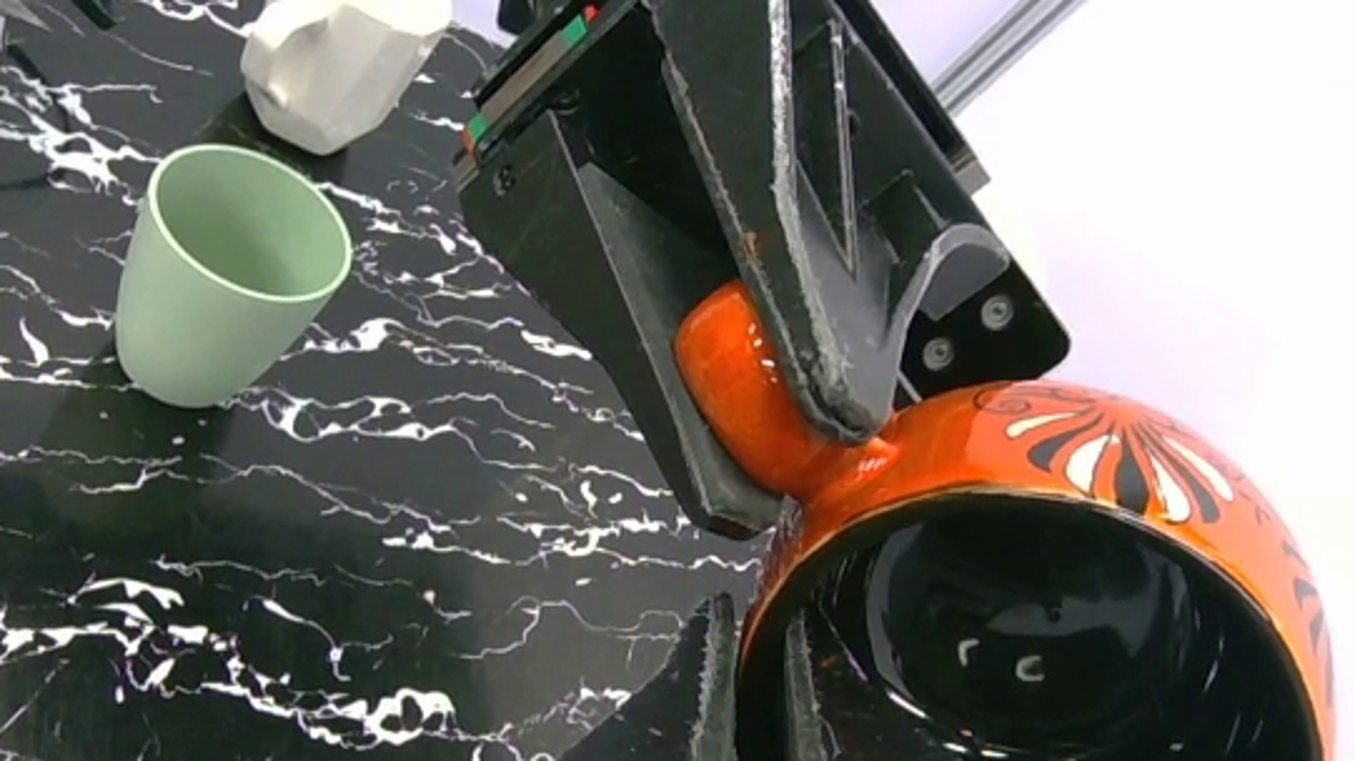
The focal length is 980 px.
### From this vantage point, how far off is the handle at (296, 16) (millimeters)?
About 479 millimeters from the camera.

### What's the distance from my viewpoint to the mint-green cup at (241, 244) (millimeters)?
431 millimeters or so.

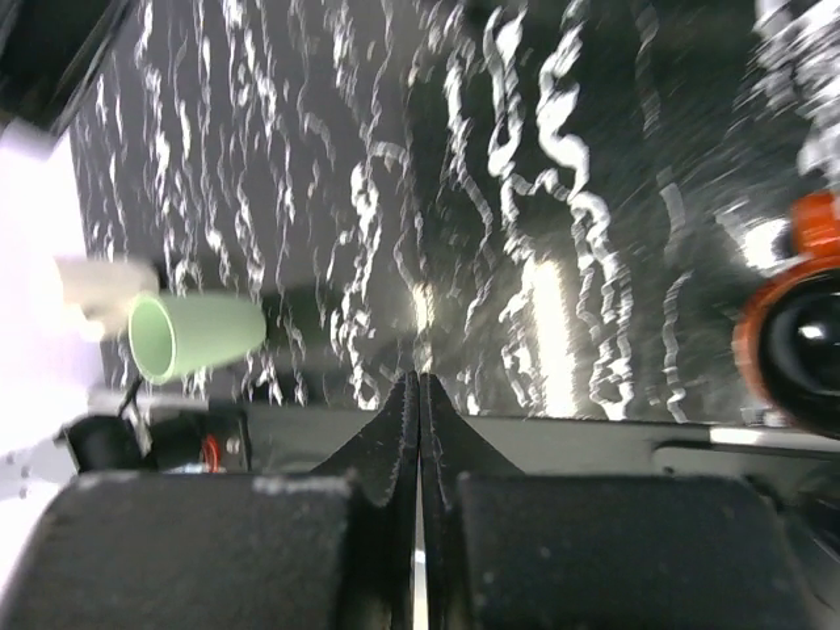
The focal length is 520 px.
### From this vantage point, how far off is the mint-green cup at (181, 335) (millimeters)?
About 431 millimeters from the camera.

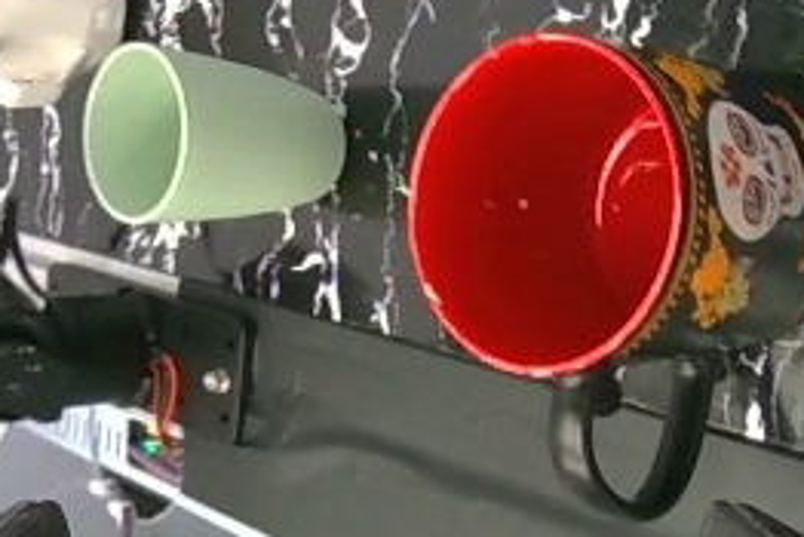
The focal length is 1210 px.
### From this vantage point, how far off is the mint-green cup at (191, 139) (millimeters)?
About 497 millimeters from the camera.

